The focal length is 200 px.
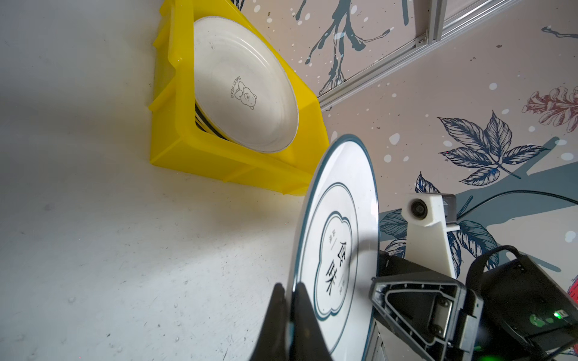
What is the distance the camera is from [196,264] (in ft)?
0.803

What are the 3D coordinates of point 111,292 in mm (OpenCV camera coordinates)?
(-153, 95, 177)

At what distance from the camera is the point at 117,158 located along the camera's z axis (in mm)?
209

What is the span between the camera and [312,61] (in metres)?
0.598

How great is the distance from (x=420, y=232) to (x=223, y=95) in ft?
0.974

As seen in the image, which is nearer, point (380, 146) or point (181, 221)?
point (181, 221)

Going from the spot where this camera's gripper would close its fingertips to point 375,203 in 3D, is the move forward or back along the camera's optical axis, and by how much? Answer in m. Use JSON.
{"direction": "forward", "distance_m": 0.092}

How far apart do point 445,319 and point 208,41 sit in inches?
15.47

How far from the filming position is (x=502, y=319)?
0.655 feet

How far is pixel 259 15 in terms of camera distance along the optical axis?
1.415 feet

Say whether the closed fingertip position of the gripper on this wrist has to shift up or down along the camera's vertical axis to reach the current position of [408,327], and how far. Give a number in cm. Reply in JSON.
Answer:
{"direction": "down", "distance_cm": 6.7}

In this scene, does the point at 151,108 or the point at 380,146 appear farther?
the point at 380,146

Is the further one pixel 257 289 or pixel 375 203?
pixel 257 289

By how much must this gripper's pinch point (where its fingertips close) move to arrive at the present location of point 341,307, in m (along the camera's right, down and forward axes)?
(0.041, 0.041, 0.059)

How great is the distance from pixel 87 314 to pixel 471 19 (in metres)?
0.905

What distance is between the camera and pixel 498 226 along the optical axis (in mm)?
509

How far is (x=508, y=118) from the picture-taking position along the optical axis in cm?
50.6

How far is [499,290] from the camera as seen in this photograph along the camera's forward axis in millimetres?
208

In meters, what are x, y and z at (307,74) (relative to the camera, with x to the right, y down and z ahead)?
(0.063, -0.300, 0.643)

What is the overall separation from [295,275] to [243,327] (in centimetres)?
24.7

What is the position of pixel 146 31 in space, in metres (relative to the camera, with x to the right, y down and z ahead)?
(-0.198, -0.190, 0.285)

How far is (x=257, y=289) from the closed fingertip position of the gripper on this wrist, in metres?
0.246

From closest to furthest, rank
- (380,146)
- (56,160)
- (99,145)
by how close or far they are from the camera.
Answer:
(56,160) → (99,145) → (380,146)

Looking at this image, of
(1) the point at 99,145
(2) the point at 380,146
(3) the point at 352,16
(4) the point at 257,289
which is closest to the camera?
(1) the point at 99,145

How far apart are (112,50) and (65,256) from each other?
213 mm

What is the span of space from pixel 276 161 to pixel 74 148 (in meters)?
0.202

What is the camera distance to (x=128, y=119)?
22.9 cm
